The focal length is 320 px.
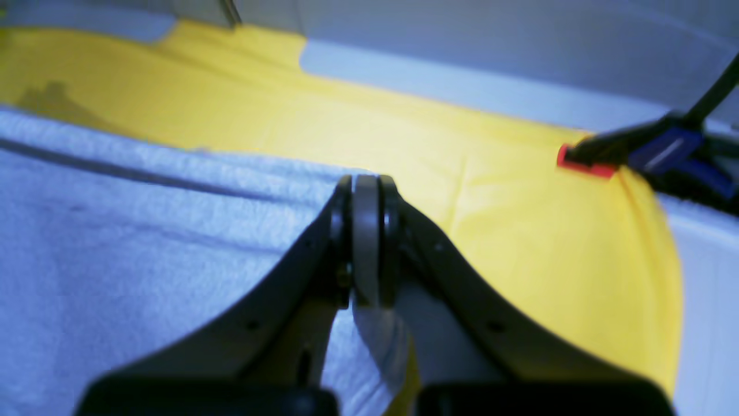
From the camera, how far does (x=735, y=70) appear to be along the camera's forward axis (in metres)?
0.217

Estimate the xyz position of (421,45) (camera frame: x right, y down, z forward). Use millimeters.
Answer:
(66, -212, 411)

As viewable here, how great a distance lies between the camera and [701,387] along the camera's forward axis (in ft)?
0.886

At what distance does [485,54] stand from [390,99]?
12.9 cm

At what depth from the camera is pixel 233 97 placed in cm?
45.5

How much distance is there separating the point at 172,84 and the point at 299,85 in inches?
7.96

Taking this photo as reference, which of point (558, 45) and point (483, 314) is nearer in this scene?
point (483, 314)

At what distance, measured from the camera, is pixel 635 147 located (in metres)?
0.289

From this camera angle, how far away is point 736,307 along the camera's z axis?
29.2cm

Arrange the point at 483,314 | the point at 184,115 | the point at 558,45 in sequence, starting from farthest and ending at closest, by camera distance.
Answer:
the point at 184,115 > the point at 558,45 > the point at 483,314

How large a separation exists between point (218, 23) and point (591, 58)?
52.5cm

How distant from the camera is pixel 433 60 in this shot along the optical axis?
427mm

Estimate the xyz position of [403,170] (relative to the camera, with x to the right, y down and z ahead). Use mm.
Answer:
(40, -45, 380)

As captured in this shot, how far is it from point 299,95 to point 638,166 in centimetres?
40.2

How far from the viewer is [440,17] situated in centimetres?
36.7

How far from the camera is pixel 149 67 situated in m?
0.498

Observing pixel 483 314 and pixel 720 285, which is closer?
pixel 483 314

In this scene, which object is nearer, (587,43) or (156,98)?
(587,43)

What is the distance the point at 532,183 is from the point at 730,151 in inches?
6.24

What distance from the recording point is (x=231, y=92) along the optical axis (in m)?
0.460

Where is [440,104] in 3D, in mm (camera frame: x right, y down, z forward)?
(92, -135, 412)

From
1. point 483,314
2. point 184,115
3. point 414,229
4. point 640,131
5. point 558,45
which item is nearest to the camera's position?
point 483,314

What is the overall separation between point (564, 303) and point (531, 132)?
0.657 ft
